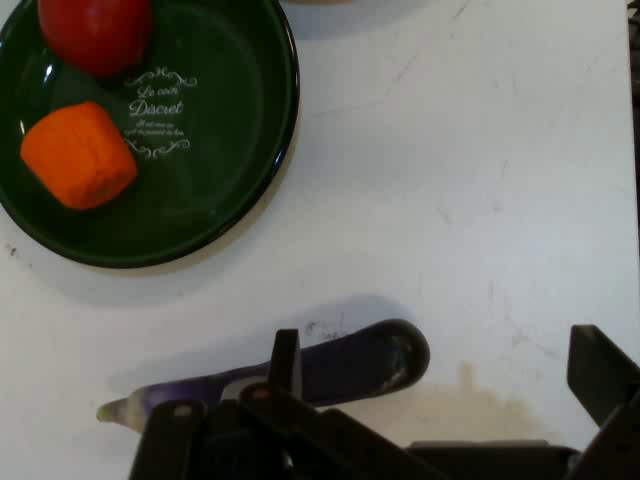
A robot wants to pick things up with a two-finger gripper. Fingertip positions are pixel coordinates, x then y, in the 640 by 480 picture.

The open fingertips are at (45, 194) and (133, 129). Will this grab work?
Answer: Yes

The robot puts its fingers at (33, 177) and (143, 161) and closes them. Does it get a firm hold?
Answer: Yes

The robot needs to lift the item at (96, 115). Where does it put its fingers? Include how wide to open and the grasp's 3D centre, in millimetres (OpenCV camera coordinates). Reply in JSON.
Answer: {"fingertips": [[45, 200], [136, 124]], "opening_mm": 78, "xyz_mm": [-149, -50, 394]}

